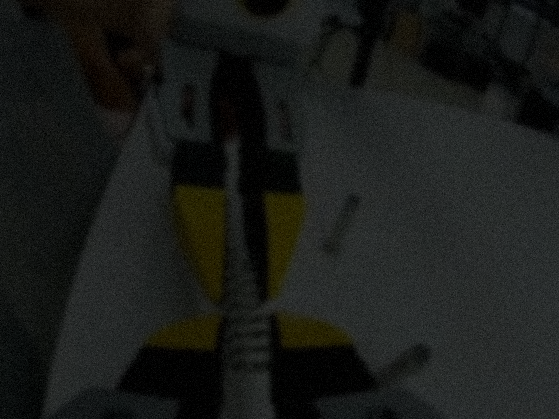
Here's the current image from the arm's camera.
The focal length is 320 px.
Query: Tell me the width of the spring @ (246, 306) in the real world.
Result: 0.7 inches
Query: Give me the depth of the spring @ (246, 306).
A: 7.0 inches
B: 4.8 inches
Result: B
